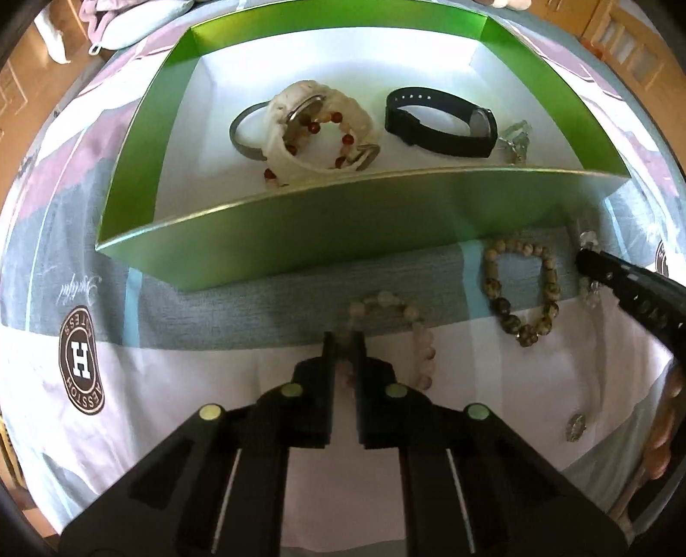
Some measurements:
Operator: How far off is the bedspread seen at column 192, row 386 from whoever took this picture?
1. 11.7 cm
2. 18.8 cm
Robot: 1
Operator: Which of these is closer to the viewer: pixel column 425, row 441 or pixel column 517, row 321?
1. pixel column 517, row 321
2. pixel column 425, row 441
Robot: 2
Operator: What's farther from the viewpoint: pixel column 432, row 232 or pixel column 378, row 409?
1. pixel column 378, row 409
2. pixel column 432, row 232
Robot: 2
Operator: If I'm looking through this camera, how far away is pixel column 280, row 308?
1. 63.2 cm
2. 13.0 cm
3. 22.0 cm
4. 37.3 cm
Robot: 2
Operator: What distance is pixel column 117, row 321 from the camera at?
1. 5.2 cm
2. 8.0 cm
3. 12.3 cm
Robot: 3
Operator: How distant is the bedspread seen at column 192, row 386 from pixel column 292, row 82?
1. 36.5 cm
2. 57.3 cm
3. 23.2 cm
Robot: 3
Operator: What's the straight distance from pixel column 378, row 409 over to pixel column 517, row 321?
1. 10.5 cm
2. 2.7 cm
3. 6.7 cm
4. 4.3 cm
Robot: 1
